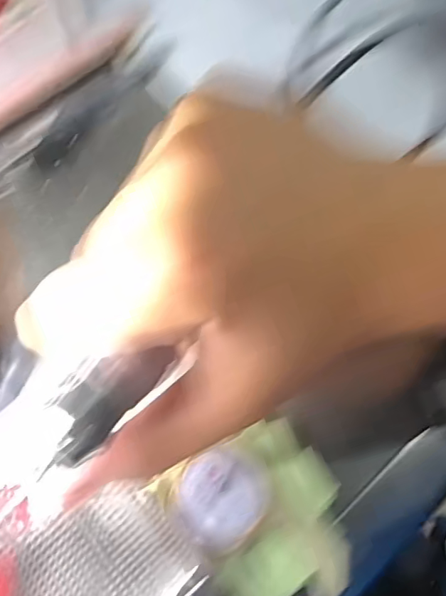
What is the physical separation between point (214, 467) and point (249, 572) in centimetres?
4.3

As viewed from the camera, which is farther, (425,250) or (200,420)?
(425,250)

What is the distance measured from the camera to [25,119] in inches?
10.98

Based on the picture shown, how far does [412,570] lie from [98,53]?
18.45 inches

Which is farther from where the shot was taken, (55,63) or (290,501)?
(55,63)

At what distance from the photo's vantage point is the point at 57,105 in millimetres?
289

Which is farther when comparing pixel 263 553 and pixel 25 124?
pixel 25 124

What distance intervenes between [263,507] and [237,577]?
0.029 m

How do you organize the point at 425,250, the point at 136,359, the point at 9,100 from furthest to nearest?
1. the point at 9,100
2. the point at 425,250
3. the point at 136,359

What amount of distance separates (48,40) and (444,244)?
0.724 ft

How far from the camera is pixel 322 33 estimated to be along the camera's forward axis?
0.299 meters

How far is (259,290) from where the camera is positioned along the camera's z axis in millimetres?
136

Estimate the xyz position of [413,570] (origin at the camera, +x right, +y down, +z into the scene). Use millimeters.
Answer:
(173, 247, 451)

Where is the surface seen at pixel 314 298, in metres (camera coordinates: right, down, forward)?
(0.025, 0.001, 0.147)

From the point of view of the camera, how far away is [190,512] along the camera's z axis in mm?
194

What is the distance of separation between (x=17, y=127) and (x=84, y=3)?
74mm

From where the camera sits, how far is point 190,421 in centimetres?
15.5

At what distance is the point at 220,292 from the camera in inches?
5.12

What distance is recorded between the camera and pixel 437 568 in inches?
18.57

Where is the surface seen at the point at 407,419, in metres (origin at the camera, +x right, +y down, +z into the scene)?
(0.082, 0.055, 0.230)

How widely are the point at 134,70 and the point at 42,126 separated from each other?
0.061 metres

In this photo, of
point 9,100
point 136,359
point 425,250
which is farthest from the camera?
point 9,100

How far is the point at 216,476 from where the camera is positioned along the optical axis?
0.199 meters
